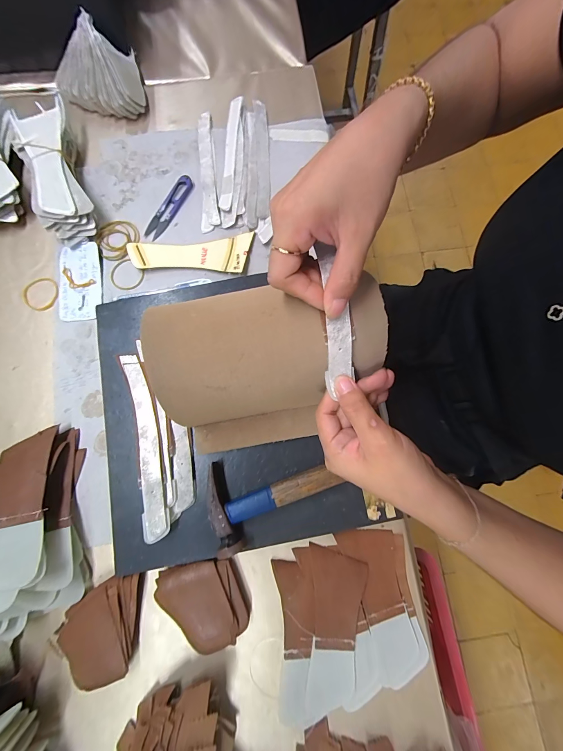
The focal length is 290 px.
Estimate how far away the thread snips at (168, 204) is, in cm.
39.6
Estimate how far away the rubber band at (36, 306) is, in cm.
37.3
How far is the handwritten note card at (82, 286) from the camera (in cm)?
37.6
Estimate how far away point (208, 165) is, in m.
0.405
